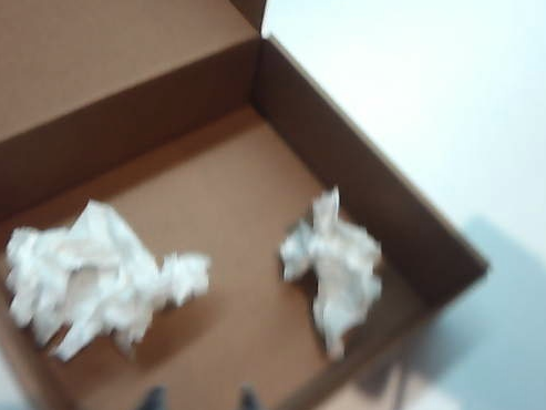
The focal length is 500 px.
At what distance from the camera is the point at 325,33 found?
0.399 metres

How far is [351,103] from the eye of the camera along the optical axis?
0.370m

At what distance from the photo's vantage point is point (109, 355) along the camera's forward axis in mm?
259

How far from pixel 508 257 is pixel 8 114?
12.01 inches

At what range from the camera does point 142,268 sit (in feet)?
0.802

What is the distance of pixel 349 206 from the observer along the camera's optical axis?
12.48 inches

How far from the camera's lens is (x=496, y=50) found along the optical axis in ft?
1.383

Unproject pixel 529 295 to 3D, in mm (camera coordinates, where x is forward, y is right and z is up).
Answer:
(319, 158, -56)

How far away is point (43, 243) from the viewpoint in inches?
9.76

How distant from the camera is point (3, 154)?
0.811 ft

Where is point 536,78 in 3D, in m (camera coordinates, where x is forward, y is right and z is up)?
(0.413, 0.210, 0.101)

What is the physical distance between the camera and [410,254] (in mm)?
290

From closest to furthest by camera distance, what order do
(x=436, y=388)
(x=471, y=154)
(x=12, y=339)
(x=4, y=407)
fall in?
(x=12, y=339)
(x=4, y=407)
(x=436, y=388)
(x=471, y=154)

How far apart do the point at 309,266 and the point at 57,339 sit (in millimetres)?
144

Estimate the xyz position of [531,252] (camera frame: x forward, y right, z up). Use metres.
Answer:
(0.334, 0.166, -0.030)

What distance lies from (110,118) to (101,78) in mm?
22

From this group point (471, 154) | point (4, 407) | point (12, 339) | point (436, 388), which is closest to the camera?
point (12, 339)

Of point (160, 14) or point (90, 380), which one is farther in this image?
point (160, 14)

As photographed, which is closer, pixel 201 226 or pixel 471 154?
pixel 201 226

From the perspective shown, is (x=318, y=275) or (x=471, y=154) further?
(x=471, y=154)

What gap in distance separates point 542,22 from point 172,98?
34.3 centimetres

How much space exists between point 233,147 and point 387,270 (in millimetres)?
125

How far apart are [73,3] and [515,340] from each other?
0.327 m
